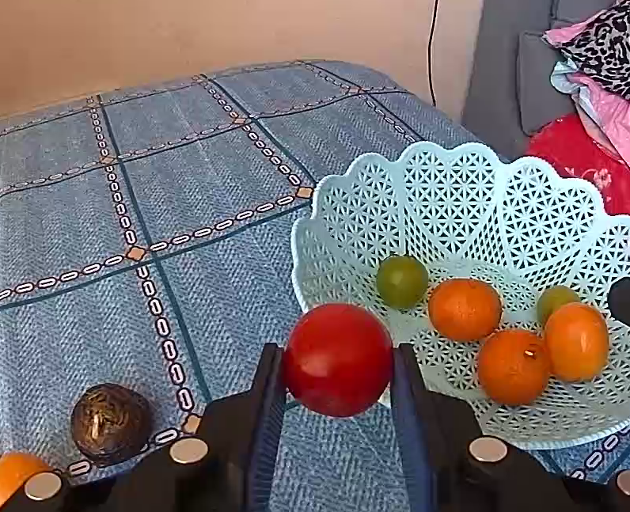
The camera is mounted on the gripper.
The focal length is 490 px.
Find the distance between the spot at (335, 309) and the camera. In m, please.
about 0.121 m
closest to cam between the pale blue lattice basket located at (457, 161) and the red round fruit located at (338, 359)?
the red round fruit
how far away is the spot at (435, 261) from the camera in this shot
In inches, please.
about 12.2 in
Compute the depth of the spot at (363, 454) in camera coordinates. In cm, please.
about 21.7 cm
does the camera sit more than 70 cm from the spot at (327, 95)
no
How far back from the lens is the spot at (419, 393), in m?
about 0.098 m
